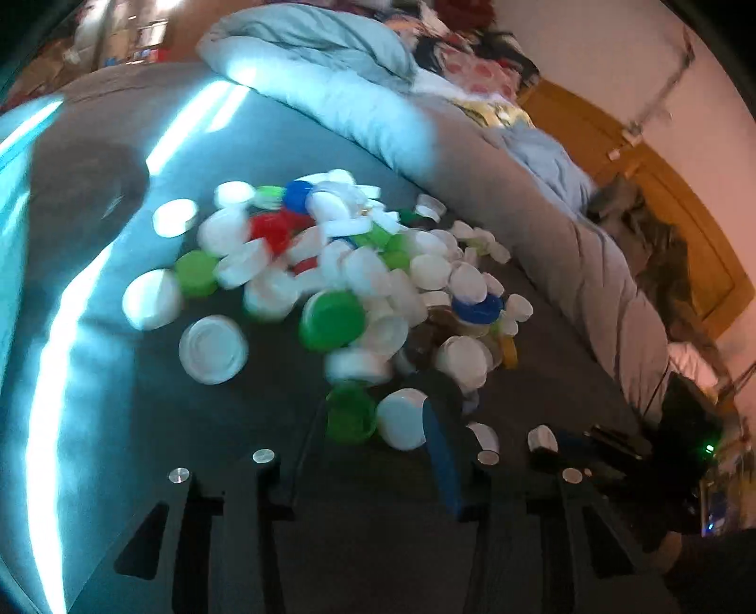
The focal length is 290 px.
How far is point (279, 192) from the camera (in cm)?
21.3
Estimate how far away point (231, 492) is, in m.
0.06
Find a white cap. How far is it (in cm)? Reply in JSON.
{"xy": [402, 417], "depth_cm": 13.6}
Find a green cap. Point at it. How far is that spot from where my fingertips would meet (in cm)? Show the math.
Where the fingertips would meet: pixel (373, 401), depth ≈ 13.1 cm
Green cap: pixel (351, 416), depth ≈ 13.5 cm
Ahead = object depth − fingertip depth = 13.5 − 13.1 = 0.4 cm
Right of the fingertips ≈ -1.0 cm
Down from the fingertips ≈ 0.9 cm
Straight-line distance = √(ahead² + right² + down²) = √(0.4² + (-1.0)² + 0.9²) = 1.4 cm
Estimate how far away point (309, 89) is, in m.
0.38
